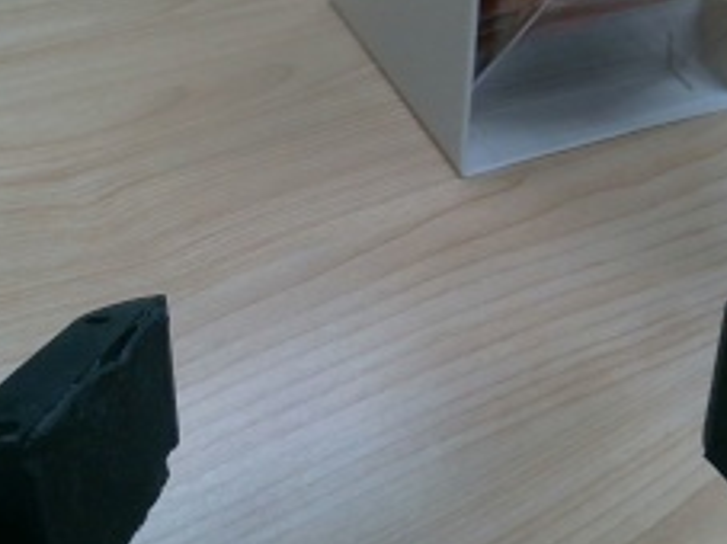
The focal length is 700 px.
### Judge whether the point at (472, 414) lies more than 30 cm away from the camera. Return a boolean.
false

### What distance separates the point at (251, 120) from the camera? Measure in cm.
26.1 cm

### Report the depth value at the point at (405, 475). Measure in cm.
17.5 cm

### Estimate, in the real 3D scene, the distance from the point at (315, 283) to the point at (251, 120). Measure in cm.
8.1 cm

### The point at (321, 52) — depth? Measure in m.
0.292 m

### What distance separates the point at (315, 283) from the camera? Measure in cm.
21.3 cm

